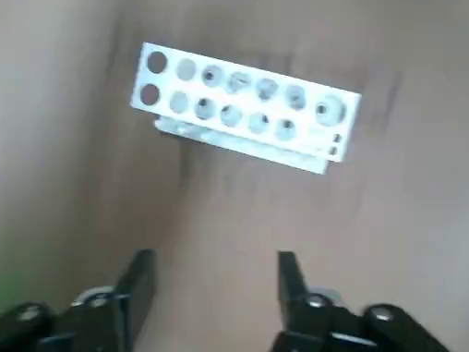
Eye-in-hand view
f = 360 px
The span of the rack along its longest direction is twenty-three centimetres.
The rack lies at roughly thirty-six centimetres from the camera.
